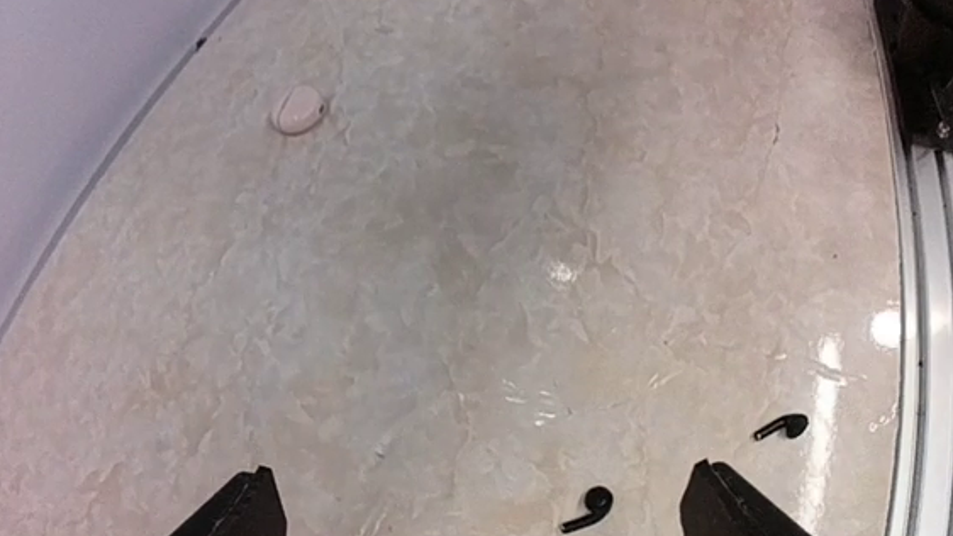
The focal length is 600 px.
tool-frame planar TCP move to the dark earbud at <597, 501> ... 7 centimeters right and 18 centimeters down.
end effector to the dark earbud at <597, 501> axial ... 13 centimeters.
